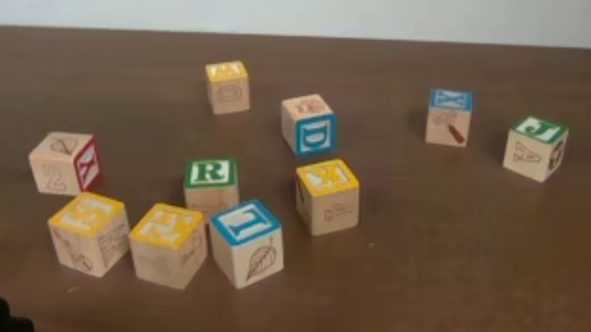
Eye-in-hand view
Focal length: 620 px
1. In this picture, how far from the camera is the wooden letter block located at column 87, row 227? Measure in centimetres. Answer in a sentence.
The z-distance from the camera to the wooden letter block located at column 87, row 227 is 33.1 cm.
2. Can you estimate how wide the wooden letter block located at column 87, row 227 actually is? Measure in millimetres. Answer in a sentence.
The real width of the wooden letter block located at column 87, row 227 is roughly 44 mm.
